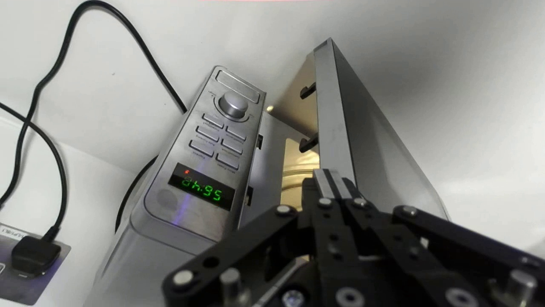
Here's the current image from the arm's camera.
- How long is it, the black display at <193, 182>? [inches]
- 2.1 inches
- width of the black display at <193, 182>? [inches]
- 0.8 inches
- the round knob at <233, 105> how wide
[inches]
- 1.2 inches
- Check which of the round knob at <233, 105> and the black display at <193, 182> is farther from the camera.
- the round knob
